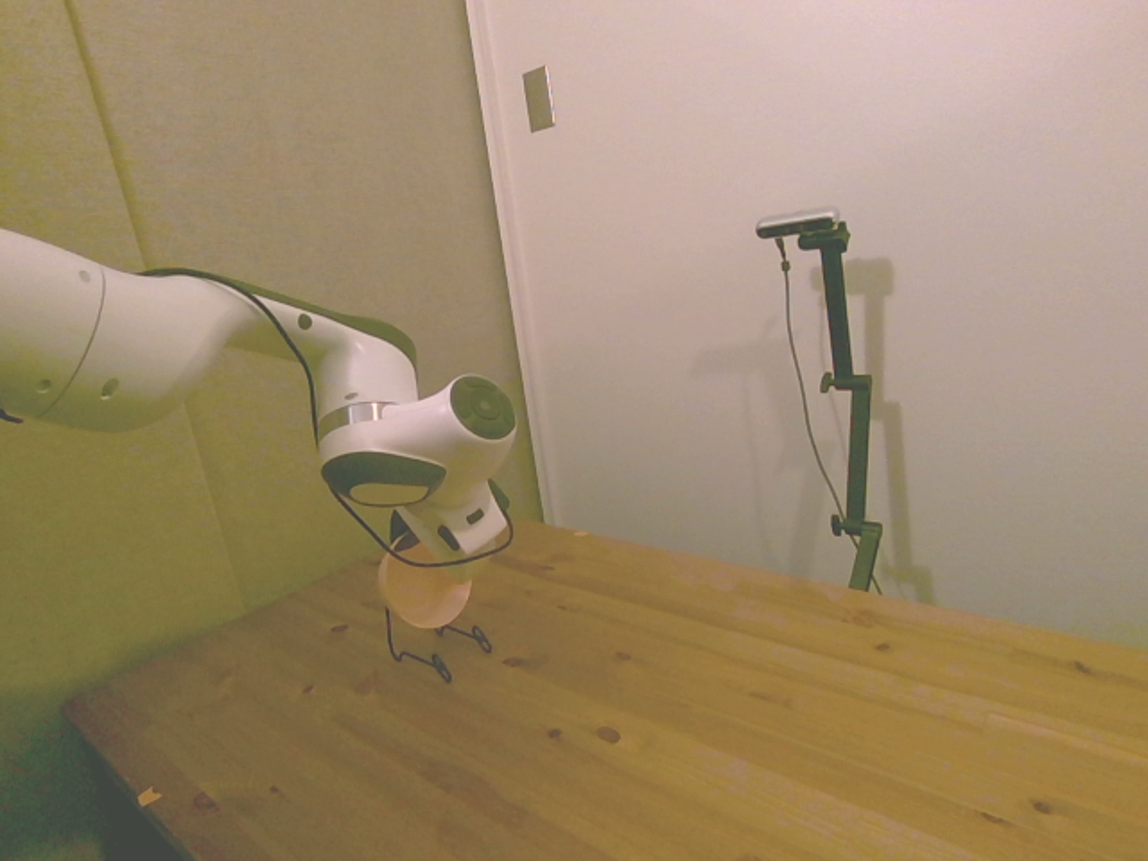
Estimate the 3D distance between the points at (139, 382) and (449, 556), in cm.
40.3
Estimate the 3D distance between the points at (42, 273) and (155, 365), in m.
0.078
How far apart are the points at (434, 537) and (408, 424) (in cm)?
21.0
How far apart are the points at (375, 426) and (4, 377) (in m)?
0.264
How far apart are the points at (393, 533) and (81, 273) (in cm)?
50.4
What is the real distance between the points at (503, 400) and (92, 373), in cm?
32.4
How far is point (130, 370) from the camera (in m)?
0.446
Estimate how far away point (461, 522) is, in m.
0.737
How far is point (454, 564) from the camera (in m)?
0.787
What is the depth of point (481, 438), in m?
0.630
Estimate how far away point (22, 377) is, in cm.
41.2
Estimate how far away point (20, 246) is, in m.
0.411
